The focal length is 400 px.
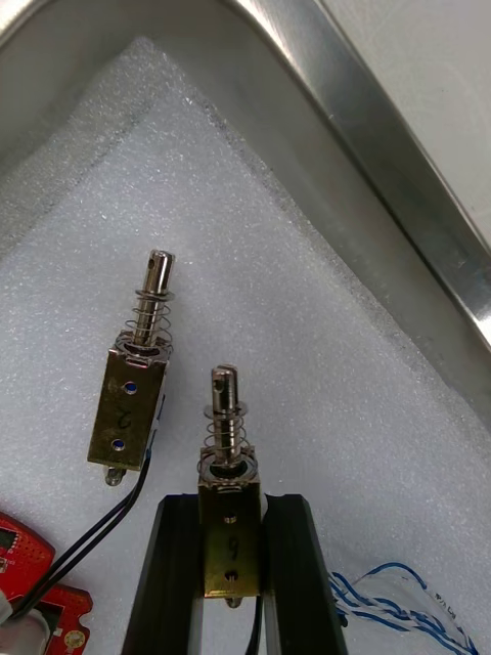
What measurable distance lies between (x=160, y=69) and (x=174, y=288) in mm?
50

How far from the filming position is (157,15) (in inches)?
2.86

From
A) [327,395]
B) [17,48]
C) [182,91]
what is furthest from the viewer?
[327,395]

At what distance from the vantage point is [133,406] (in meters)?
0.093

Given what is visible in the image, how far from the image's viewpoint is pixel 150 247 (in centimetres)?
10.1

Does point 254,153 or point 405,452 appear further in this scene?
point 405,452

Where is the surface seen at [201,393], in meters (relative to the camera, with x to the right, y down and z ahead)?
(-0.010, 0.021, 0.112)

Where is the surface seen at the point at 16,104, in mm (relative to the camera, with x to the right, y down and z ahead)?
(-42, -41, 76)

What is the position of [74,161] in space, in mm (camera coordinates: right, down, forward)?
(-38, -37, 94)

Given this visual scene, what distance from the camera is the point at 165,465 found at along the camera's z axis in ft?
0.381

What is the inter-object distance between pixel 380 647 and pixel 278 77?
0.589ft

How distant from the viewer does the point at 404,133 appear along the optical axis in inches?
2.80

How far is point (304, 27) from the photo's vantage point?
0.217 feet

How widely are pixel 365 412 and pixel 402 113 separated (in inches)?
3.21

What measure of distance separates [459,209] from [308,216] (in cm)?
3.6

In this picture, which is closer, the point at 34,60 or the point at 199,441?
the point at 34,60

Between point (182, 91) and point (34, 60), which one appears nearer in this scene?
point (34, 60)

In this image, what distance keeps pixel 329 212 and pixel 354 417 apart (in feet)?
0.195

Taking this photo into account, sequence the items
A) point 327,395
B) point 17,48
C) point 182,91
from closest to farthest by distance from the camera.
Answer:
1. point 17,48
2. point 182,91
3. point 327,395

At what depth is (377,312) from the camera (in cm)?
11.0

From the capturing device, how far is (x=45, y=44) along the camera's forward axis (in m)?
0.069

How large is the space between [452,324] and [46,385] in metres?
0.102

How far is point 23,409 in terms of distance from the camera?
0.109m
